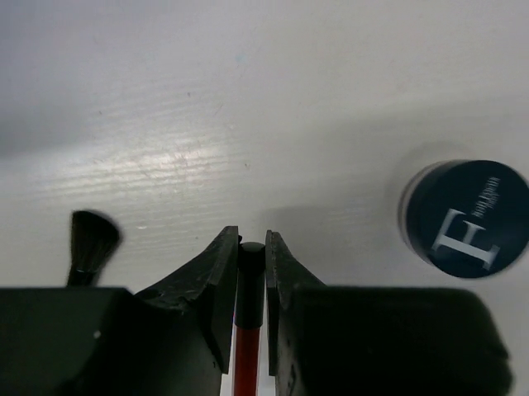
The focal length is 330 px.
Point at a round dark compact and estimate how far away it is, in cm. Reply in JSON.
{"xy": [464, 209], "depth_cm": 16.4}
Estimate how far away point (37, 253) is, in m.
0.192
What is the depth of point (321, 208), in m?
0.190
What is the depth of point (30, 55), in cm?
17.9
